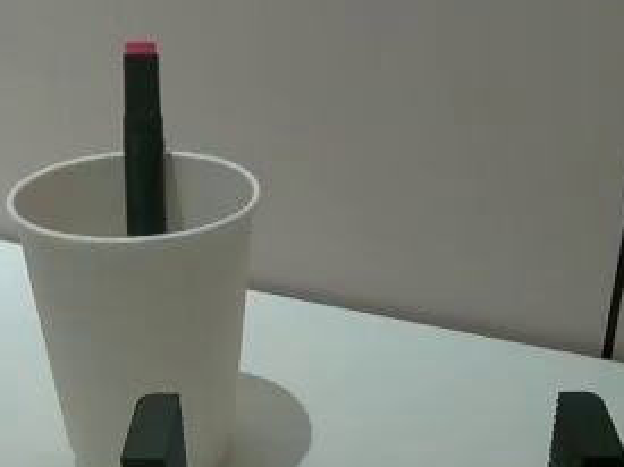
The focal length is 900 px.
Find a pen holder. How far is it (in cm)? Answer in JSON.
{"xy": [139, 313], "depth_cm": 29.0}
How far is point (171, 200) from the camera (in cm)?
35.5
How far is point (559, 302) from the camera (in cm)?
43.5
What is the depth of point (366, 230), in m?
0.459
